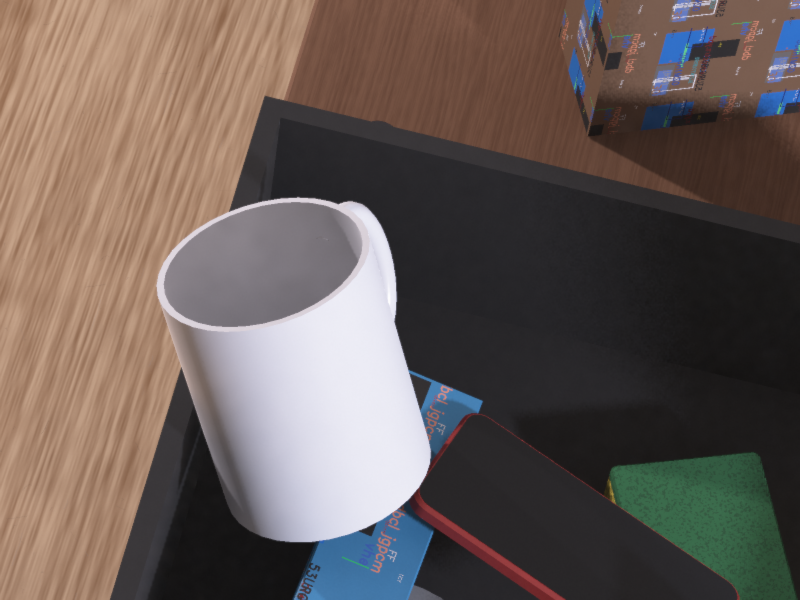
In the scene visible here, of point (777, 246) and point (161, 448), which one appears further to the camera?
point (777, 246)

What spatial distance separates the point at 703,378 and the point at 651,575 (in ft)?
0.560

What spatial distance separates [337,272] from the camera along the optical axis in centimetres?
152.1

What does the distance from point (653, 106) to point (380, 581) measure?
0.347 m

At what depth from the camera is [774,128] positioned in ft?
5.848

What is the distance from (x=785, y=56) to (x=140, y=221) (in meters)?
0.886

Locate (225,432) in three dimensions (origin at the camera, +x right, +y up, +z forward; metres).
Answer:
(-0.072, -0.054, 1.483)

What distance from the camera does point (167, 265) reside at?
1489mm

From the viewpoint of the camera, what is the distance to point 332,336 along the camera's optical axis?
1.451 metres

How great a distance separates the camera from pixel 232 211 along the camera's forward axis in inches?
59.46

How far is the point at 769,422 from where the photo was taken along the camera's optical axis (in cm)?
168.4

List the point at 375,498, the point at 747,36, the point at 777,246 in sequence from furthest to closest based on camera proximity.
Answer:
the point at 747,36, the point at 777,246, the point at 375,498

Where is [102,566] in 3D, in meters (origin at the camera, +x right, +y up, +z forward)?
(-0.197, -0.177, 2.394)

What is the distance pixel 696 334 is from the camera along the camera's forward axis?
5.490ft

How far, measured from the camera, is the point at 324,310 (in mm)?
1443

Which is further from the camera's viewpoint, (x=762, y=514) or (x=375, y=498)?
(x=762, y=514)

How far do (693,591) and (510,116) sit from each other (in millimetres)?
315

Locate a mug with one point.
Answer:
(303,378)
